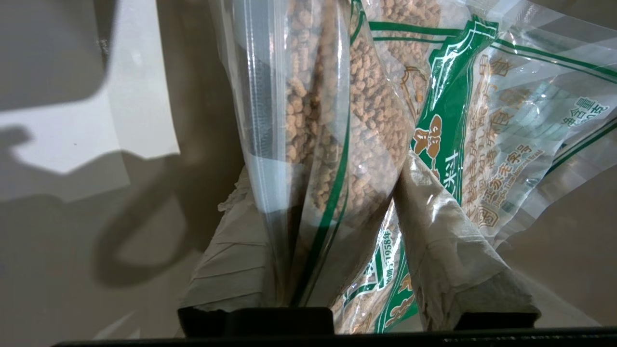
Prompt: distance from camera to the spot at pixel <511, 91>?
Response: ~186 millimeters.

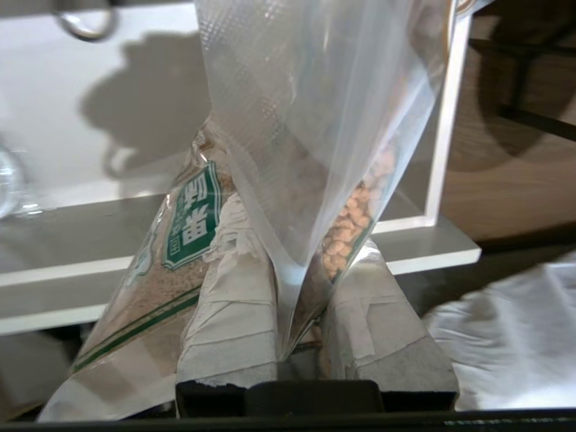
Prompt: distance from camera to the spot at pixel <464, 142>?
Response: ~1131 millimeters.

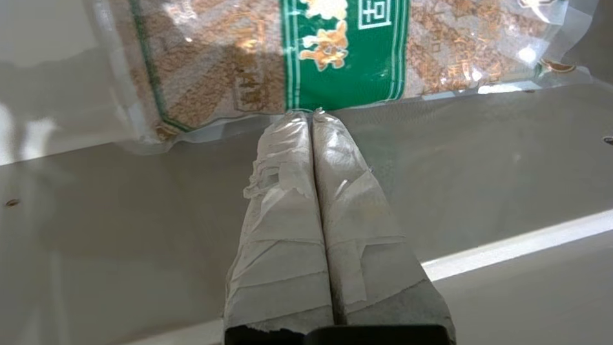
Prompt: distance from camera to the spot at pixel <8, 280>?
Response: ~184 millimeters.

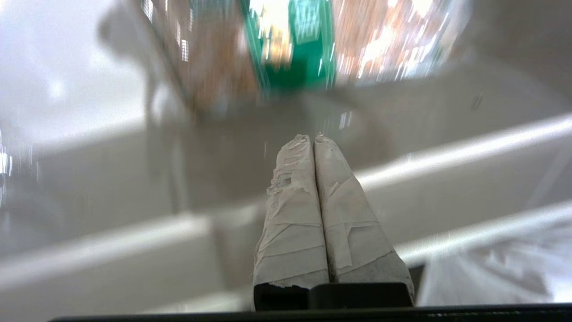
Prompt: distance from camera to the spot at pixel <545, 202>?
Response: ~181 millimeters.

